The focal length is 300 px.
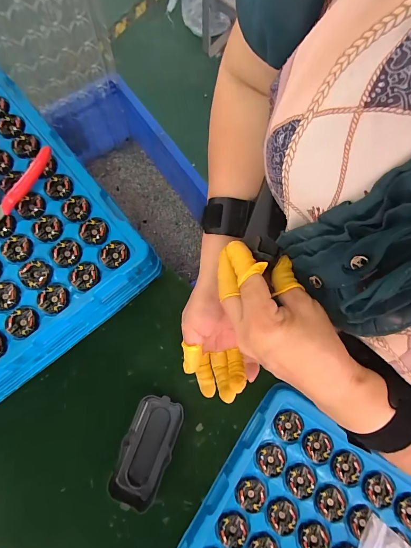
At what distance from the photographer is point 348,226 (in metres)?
0.177

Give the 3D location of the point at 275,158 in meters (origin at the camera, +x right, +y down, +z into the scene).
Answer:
(0.045, -0.075, 0.192)

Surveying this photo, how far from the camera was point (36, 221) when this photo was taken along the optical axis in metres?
0.355

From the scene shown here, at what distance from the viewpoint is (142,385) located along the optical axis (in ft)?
1.215

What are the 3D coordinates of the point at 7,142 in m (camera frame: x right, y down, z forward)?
(-0.253, -0.170, 0.388)

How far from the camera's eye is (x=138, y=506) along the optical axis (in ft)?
1.049

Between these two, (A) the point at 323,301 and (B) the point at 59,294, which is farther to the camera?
(B) the point at 59,294

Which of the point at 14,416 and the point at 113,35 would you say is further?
the point at 113,35

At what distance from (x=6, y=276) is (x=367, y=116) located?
14.61 inches

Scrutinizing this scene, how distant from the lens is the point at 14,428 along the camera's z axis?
1.171ft

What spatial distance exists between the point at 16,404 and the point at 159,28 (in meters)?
1.574

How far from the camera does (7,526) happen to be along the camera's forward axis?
1.098 feet

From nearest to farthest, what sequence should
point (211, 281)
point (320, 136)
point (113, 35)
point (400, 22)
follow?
1. point (400, 22)
2. point (320, 136)
3. point (211, 281)
4. point (113, 35)

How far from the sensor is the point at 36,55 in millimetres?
490

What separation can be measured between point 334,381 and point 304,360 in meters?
0.027

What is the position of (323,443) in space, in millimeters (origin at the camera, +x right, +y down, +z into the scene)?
(134, 192, 338)

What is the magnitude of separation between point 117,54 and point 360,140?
157.0 cm

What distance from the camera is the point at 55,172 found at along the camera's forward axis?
379mm

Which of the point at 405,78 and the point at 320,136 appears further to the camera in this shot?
the point at 320,136

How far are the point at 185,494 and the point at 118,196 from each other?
58.6 cm

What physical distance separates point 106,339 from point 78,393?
0.071 m

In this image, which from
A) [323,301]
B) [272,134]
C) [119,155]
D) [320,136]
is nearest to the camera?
[320,136]

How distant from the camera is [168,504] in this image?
0.337 meters
